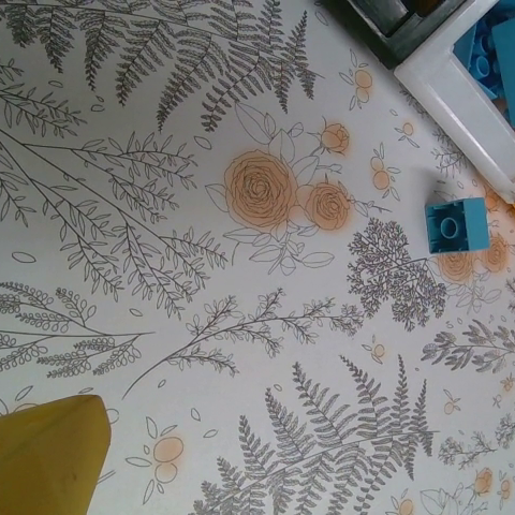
The estimated depth of the teal-blue lego at x=457, y=224 from the camera is 25.4 cm.
Edge to edge, the teal-blue lego at x=457, y=224 spans 3.6 cm.
